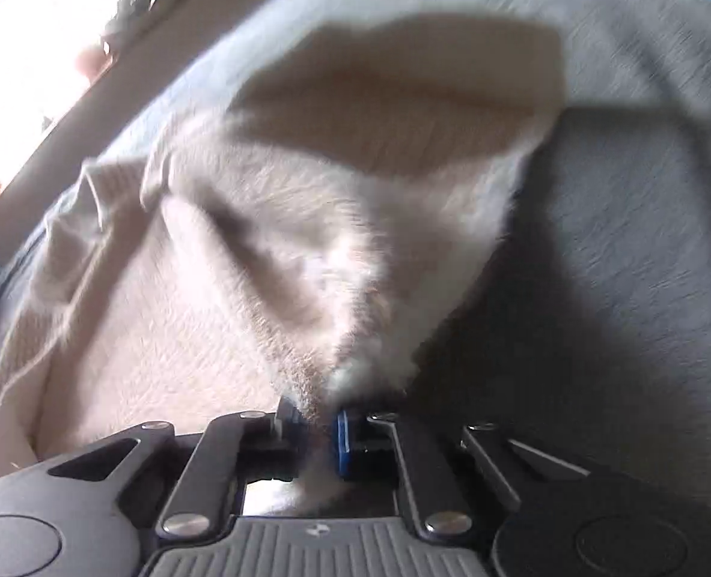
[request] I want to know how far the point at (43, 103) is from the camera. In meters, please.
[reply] Approximately 1.752 meters.
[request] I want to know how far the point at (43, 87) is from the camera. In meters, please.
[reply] Approximately 1.715 meters.
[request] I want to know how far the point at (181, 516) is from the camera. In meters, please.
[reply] Approximately 0.060 meters.
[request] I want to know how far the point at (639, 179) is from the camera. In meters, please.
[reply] Approximately 0.172 meters.
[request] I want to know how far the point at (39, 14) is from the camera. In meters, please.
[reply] Approximately 1.516 meters.
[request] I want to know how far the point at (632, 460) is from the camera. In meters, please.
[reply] Approximately 0.122 meters.
